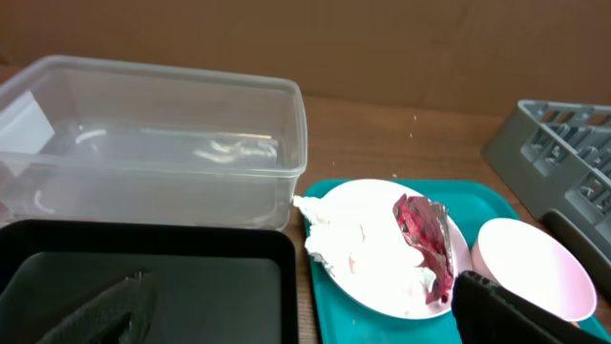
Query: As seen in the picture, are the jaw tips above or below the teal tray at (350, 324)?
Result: above
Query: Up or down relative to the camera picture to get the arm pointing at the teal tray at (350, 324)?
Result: down
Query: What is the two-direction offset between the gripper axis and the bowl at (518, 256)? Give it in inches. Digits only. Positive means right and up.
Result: 10.1, -7.2
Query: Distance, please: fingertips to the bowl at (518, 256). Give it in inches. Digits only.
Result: 15.1
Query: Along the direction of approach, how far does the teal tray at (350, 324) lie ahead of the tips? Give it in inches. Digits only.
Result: 5.3
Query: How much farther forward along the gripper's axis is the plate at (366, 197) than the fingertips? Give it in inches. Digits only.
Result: 11.4
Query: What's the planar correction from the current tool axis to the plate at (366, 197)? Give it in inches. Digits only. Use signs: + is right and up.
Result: 3.1, -5.5
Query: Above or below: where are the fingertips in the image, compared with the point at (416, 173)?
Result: below
